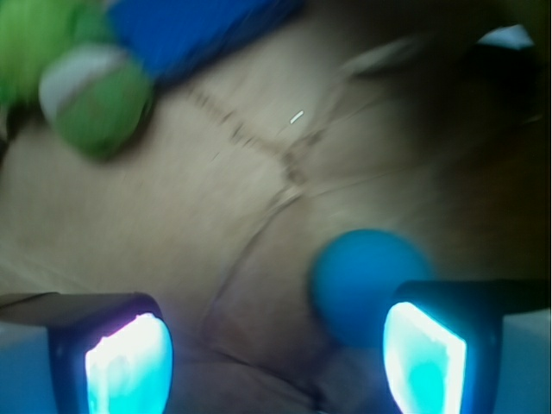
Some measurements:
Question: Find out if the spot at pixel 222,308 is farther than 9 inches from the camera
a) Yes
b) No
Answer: b) No

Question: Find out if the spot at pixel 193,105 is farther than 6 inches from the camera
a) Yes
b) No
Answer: b) No

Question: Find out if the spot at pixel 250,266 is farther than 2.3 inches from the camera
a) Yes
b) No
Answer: a) Yes

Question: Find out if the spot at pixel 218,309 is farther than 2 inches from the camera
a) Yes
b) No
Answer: a) Yes

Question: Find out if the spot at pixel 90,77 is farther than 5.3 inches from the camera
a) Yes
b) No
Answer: b) No

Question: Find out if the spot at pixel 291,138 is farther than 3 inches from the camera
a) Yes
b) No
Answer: a) Yes

